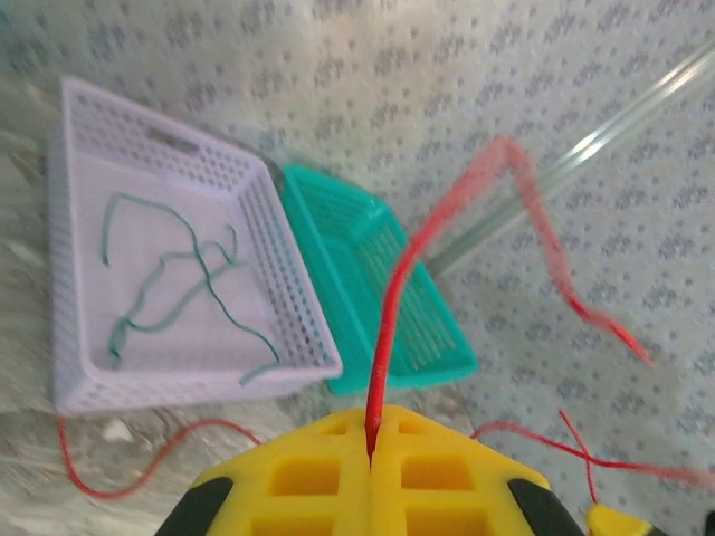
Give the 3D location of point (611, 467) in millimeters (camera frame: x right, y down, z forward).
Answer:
(382, 305, 666)

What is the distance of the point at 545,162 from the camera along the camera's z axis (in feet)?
2.80

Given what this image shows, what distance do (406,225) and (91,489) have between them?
68.4cm

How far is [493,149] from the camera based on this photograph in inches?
31.07

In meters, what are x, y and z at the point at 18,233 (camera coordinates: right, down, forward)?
(-0.310, -0.031, 0.390)

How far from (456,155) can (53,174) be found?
599 mm

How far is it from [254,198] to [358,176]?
0.691 feet

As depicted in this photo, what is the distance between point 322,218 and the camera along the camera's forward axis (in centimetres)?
73.8

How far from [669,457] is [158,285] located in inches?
28.47

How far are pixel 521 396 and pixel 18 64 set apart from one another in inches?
34.45

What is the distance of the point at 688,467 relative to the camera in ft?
1.98

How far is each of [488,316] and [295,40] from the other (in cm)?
61.2

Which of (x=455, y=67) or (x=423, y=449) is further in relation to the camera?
(x=455, y=67)

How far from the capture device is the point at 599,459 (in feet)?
2.23

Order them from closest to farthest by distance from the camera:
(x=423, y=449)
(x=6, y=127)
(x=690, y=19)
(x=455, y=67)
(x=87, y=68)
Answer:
(x=423, y=449)
(x=6, y=127)
(x=87, y=68)
(x=455, y=67)
(x=690, y=19)

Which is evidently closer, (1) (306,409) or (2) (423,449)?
(2) (423,449)

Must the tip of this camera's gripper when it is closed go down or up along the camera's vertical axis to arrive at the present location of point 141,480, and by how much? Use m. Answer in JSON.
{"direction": "down", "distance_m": 0.133}

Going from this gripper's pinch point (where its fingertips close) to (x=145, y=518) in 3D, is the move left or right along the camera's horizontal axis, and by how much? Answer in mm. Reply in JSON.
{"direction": "left", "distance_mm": 166}

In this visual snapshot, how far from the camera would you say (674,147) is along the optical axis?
2.410ft

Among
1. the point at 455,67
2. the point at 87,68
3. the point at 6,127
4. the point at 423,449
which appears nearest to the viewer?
the point at 423,449

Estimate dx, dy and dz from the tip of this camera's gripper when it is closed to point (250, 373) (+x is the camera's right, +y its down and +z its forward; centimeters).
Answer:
(-9.7, 5.4, 28.0)

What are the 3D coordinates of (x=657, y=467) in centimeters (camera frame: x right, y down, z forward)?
(42.7, 28.8, 62.8)

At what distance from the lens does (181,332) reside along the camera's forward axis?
0.45 m

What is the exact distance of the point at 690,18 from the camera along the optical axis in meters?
0.69

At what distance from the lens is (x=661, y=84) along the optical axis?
0.76 meters

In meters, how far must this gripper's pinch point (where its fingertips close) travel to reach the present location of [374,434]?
0.02

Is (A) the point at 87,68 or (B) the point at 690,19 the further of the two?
(B) the point at 690,19
